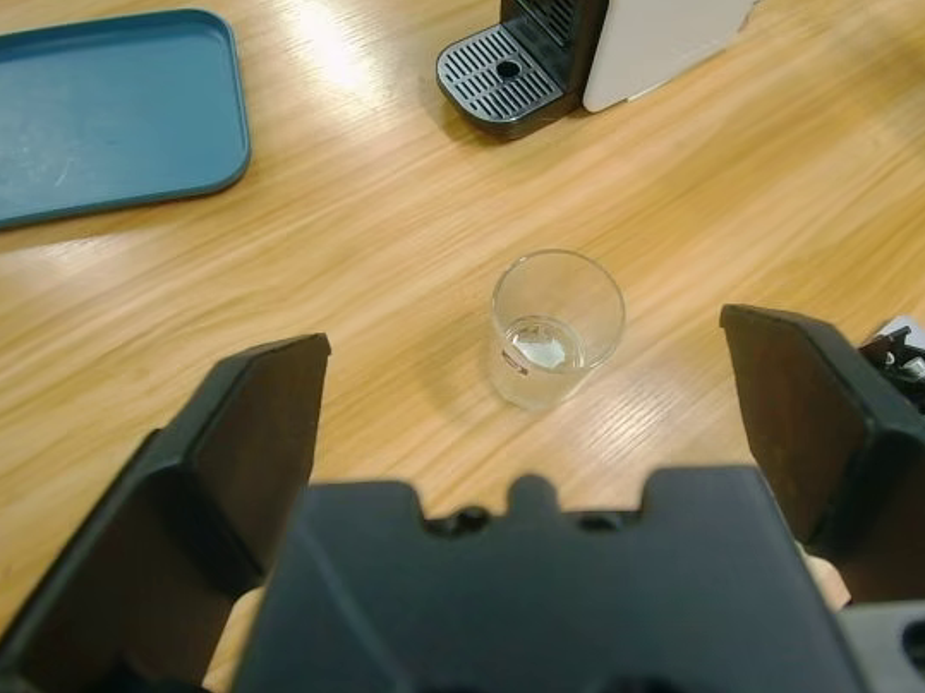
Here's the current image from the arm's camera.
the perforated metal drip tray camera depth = 15 in
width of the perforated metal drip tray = 3 in
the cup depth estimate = 13 in
